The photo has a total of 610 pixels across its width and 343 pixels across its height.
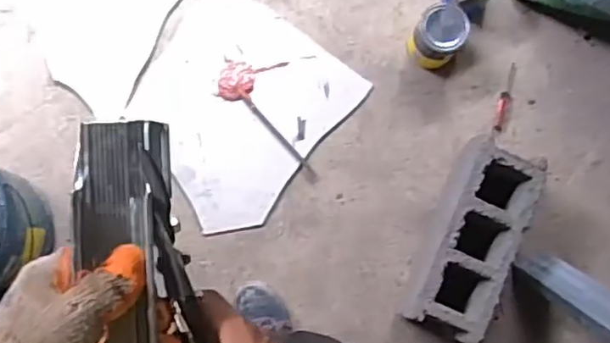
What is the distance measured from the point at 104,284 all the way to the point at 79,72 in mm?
1087

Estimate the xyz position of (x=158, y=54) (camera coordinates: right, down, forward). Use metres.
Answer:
(-0.321, -0.254, 1.357)

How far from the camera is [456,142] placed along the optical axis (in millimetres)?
1361

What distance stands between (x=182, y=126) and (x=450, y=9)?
2.004 feet

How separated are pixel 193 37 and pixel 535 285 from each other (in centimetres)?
89.8

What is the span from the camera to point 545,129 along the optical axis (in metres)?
1.367

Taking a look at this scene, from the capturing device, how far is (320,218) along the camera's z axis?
1328 millimetres

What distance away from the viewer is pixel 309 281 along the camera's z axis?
1319 mm

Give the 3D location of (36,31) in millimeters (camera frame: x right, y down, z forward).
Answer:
(-585, -303, 1351)

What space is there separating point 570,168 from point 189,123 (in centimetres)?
84.8

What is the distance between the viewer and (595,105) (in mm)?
1376

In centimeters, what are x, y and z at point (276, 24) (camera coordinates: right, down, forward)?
(-6.5, -32.4, 138.2)

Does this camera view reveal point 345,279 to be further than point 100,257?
Yes

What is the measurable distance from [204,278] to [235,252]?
96 millimetres

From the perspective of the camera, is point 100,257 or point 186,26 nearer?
point 100,257

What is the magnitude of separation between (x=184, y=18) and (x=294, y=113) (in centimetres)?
31.9

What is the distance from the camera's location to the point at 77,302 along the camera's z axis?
343 millimetres

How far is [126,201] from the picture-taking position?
405 mm

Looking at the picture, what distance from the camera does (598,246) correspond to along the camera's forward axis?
4.450 feet

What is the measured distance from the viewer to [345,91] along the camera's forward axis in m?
1.377
